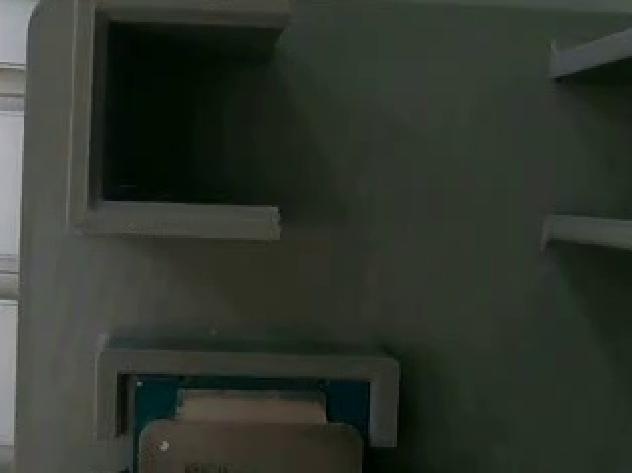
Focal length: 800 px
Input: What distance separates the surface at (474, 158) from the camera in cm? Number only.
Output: 16.9
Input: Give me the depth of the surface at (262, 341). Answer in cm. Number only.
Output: 16.5
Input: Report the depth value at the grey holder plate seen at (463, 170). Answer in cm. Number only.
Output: 16.9
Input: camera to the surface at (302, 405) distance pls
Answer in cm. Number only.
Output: 15.6
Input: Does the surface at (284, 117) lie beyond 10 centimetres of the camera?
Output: Yes
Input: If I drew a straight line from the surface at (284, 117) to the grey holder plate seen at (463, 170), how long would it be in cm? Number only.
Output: 3.9
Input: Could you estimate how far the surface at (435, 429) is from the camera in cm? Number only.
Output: 17.3
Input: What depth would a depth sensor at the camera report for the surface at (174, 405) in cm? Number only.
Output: 15.2
